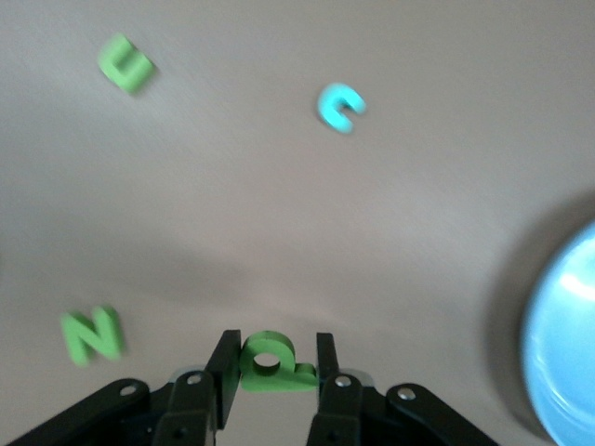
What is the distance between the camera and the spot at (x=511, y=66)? 226 millimeters
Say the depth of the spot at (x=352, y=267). 235 millimeters
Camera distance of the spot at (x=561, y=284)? 235 millimeters
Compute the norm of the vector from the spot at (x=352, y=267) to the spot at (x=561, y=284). 139 millimeters
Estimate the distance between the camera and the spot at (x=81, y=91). 214 millimeters
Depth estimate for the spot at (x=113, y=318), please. 227 millimeters
